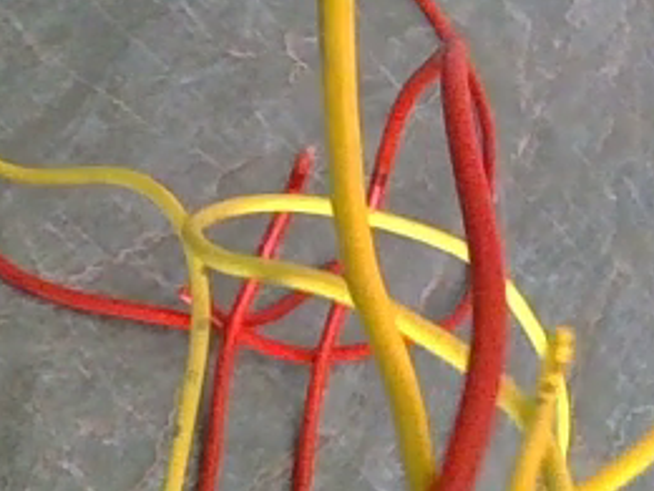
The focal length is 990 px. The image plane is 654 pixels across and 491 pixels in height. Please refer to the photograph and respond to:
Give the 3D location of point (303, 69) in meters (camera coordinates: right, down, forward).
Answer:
(-0.006, -0.044, 0.248)

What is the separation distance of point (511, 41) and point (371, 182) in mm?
91

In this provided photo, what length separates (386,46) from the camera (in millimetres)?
272

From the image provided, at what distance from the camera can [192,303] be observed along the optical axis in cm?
19.3

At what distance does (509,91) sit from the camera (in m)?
0.30

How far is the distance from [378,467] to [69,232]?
87mm

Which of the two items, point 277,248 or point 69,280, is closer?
point 69,280

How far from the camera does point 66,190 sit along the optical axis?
0.635ft

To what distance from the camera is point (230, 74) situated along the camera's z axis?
9.11 inches

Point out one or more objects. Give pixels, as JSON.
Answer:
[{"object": "red cable", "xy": [484, 263]}]

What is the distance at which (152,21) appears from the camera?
0.726 ft

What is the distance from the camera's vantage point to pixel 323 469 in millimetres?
213

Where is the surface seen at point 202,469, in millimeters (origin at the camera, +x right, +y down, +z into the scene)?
(-25, 44, 193)

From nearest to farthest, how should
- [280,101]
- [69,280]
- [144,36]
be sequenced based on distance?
[69,280], [144,36], [280,101]

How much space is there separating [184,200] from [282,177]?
29 mm

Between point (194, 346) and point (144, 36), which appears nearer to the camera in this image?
point (194, 346)

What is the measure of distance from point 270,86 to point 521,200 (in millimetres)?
89

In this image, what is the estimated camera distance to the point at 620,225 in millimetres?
317
